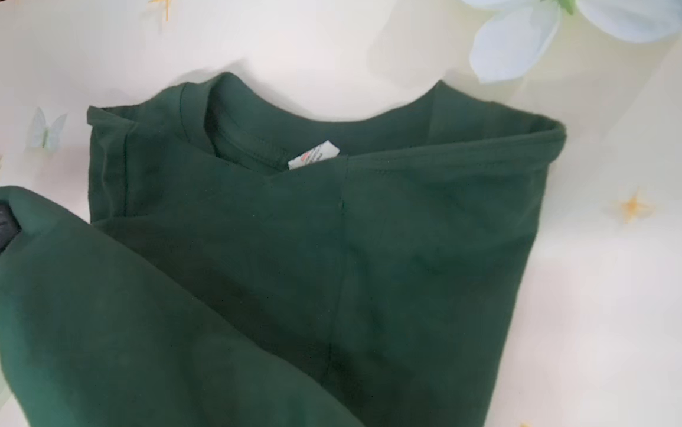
From where this photo was taken, how far away is point (77, 97), in metres? Tell me briefly. Answer: The depth of point (77, 97) is 0.326 m.
From where this photo was taken, how far away is point (316, 320), in metres? Tell me briefly. Answer: The depth of point (316, 320) is 0.212 m.
From where this photo was taken, how far away is point (521, 293), in metres? Tell me briefly. Answer: The depth of point (521, 293) is 0.191 m.
From where this photo was taken, how far away is point (336, 15), in metres? Tell me briefly. Answer: The depth of point (336, 15) is 0.255 m.
From where this photo was taken, how far away is point (140, 133), in metres? Tell me briefly. Answer: The depth of point (140, 133) is 0.283 m.
From where this photo was taken, how far away is point (371, 376), in metres? Tell me briefly. Answer: The depth of point (371, 376) is 0.197 m.
What's the distance from my viewpoint to point (179, 26), in metres? Tell me briefly. Answer: The camera depth at point (179, 26) is 0.298 m.
